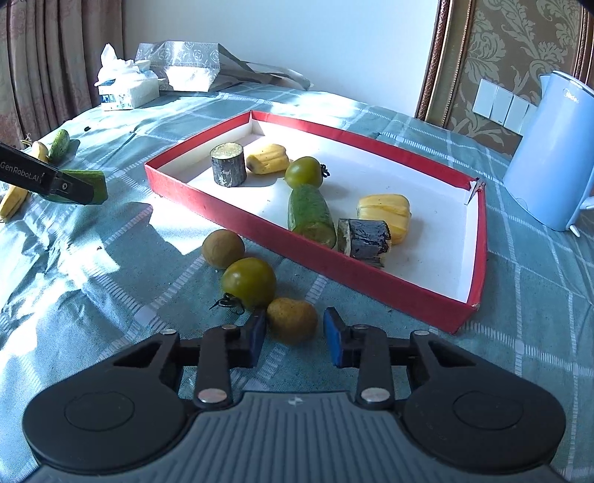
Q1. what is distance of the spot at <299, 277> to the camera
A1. The camera is 0.202 meters from the spot at <299, 277>.

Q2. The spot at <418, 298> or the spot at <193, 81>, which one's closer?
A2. The spot at <418, 298> is the nearer one.

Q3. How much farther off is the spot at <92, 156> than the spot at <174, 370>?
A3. 0.252 meters behind.

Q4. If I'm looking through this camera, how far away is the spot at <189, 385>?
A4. The spot at <189, 385> sits about 0.129 meters away.

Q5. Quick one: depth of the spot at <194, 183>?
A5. About 0.275 meters.

